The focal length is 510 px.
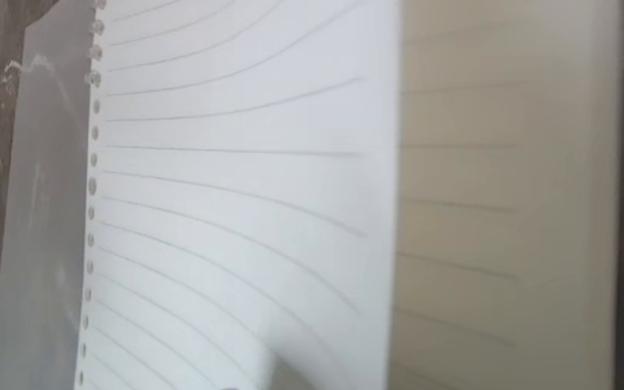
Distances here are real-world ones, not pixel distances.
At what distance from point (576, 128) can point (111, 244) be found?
0.16 metres

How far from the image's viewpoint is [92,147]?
21.6 cm

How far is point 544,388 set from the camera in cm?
8.1

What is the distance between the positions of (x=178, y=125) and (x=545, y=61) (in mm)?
106

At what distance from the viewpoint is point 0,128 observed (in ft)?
1.23

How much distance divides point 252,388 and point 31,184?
233 millimetres

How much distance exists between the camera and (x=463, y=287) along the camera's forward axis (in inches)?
3.50

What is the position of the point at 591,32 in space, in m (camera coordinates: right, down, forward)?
(0.040, -0.022, 0.074)

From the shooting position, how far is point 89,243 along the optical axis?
0.21m

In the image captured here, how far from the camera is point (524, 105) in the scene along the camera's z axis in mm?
81

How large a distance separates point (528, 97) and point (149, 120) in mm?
128

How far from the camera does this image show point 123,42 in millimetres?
197

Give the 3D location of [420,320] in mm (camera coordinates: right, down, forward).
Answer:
(19, 20, 94)

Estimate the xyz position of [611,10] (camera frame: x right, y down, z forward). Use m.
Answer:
(0.042, -0.025, 0.073)

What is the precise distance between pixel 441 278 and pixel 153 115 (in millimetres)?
115

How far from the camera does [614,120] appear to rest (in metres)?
0.07

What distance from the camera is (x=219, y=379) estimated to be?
135 mm

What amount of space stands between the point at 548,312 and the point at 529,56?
0.04m
